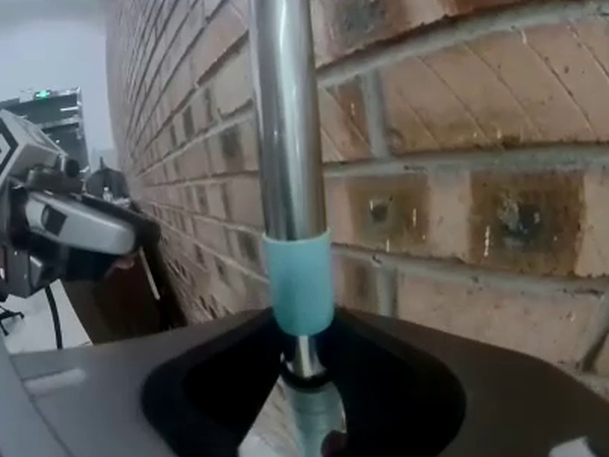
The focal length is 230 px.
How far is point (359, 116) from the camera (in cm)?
12.6
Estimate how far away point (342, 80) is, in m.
0.127
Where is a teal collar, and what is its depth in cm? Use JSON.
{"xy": [296, 282], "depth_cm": 8.1}
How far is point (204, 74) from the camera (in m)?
0.248
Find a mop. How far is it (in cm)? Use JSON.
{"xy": [284, 46], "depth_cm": 6.7}
